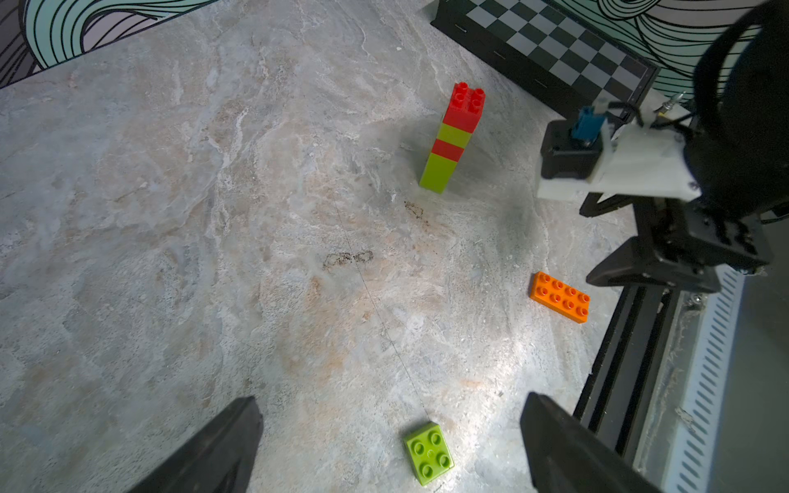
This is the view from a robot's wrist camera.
[request] How far forward of the tool tip is the lime brick located at (439, 168), along the tool axis? Answer in a sentence.
[reply] The approach depth from the fingertips to the lime brick located at (439, 168) is about 10.4 inches.
[request] Shift needed to aim at the lime brick located at (439, 168), excluding any forward motion? Answer in a sentence.
[reply] You point straight at the lime brick located at (439, 168) after moving 2.3 inches to the right and 0.9 inches up.
[request] What's the distance between the gripper's fingertips and the lime-green square brick located at (431, 459)? Answer in a sentence.
[reply] From the end effector fingertips to the lime-green square brick located at (431, 459) it is 7.6 inches.
[request] Give the straight-line distance between the orange brick located at (560, 296) and the tool tip. Answer in a sentence.
[reply] The gap between the jaw tips and the orange brick located at (560, 296) is about 11.6 inches.
